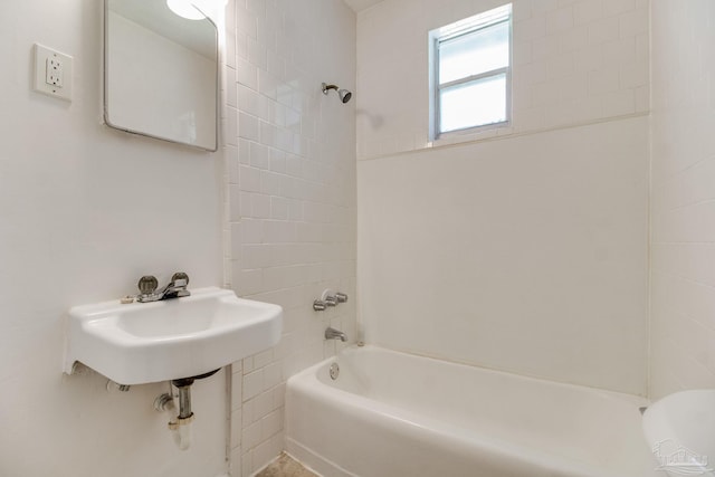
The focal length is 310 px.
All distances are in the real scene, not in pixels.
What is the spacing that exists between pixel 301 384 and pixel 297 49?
5.90 ft

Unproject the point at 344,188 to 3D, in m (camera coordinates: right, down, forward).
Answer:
(-0.09, -0.34, 2.09)

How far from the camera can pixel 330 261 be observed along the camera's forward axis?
6.40 ft

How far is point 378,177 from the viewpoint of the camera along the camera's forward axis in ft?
7.00

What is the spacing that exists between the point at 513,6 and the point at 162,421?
2.60 metres

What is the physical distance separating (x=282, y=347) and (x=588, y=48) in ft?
7.09

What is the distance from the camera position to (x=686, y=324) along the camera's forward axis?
1.03m

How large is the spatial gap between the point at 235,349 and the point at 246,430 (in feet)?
2.55

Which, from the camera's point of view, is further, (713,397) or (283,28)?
(283,28)

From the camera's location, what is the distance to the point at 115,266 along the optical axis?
1.03m

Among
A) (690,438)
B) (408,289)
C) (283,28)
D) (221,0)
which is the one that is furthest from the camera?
(408,289)

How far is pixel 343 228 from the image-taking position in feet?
6.83

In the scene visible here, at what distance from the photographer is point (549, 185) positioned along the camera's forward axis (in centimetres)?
161

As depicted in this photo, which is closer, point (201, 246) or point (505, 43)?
point (201, 246)

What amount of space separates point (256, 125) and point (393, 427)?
1454 millimetres

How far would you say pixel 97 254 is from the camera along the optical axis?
988mm

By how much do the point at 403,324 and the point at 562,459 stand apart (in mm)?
1131

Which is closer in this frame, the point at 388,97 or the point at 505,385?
the point at 505,385

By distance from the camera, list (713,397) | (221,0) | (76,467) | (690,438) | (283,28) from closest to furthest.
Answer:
(690,438) < (713,397) < (76,467) < (221,0) < (283,28)

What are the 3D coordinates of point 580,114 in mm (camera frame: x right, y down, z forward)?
(1119, -623, 1540)

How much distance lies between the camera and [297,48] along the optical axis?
1711mm

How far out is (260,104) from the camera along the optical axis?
58.8 inches

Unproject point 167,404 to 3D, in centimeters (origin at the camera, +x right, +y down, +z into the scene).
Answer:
(-69, 60, 111)
